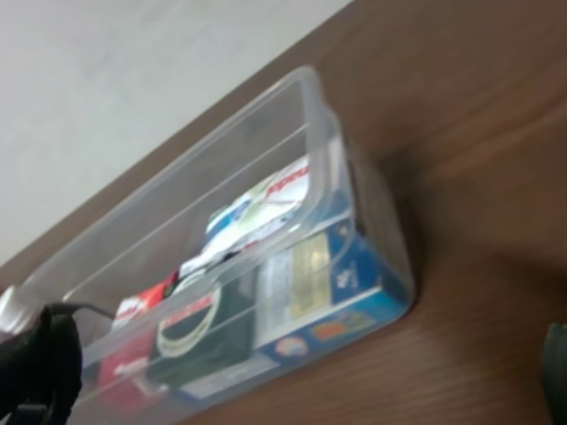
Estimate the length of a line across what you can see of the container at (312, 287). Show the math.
True size: about 16.1 cm
Edge pixels: (154, 178), (260, 383)
Size in the image = sqrt((260 - 154)^2 + (383 - 178)^2) = 231 px
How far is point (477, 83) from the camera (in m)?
0.317
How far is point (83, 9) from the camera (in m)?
0.581
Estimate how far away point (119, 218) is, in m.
0.361
